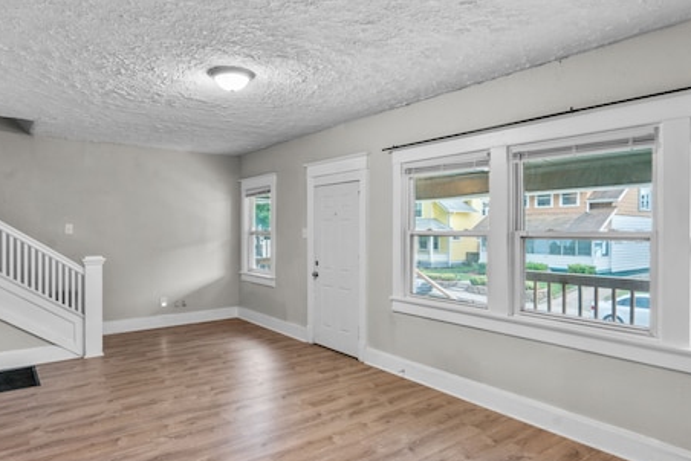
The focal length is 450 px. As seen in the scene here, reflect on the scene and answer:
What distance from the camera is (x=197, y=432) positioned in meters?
3.05

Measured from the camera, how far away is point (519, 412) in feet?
10.8

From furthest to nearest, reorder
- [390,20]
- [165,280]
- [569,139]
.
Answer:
1. [165,280]
2. [569,139]
3. [390,20]

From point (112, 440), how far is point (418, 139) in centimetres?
337

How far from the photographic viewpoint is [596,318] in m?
3.07

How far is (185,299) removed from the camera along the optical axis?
21.8 ft

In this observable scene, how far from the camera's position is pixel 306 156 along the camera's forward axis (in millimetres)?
5600

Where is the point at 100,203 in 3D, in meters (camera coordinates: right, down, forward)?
(-3.27, -0.35, 6.02)

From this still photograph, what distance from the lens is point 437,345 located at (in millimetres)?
3950

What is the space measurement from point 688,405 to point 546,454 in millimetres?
845

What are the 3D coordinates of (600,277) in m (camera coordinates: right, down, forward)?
(1.73, 0.32, 3.06)

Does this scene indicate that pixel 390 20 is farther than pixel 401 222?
No

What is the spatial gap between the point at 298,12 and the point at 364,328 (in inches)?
125

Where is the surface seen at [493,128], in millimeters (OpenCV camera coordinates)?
(1140, -780, 3519)

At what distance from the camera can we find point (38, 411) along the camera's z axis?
339cm

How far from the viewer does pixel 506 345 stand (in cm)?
344

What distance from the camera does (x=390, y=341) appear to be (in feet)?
14.5

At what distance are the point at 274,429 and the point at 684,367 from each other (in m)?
2.57

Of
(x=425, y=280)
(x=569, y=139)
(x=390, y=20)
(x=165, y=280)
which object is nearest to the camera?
(x=390, y=20)

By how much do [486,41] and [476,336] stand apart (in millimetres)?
2204

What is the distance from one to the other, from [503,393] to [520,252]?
109 centimetres

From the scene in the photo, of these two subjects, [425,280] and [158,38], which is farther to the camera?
[425,280]

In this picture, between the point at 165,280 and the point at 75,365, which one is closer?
the point at 75,365
